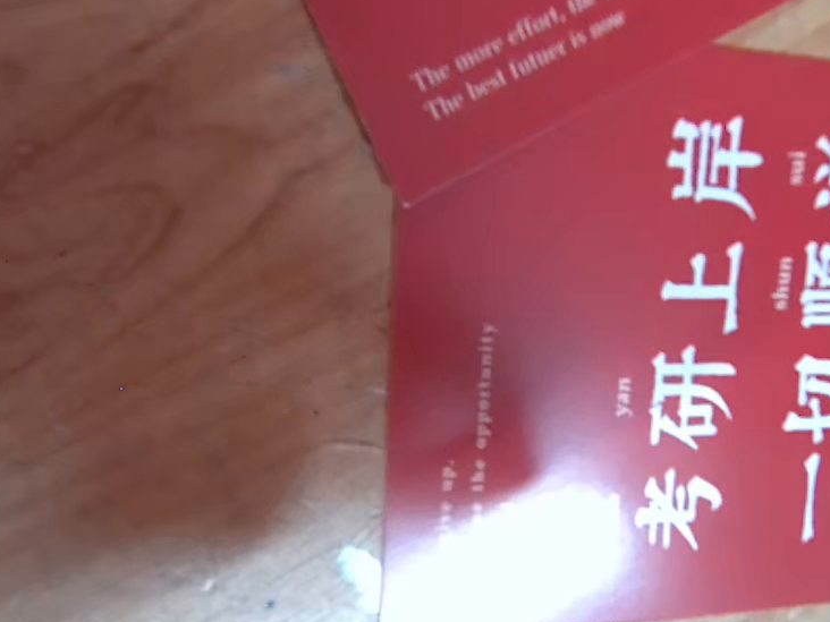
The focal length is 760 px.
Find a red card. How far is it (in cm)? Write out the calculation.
Position in the image: (757, 321)
Edge pixels: (772, 606), (793, 59)
Size in the image = √((793 − 772)² + (606 − 59)²) = 547 px
Physical size ≈ 9.3 cm
Distance = focal length × physical size ÷ size in the image = 760 × 9.3 ÷ 547 = 12.9 cm
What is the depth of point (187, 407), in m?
0.109
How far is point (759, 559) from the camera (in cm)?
14.1
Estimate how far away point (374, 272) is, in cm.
11.3
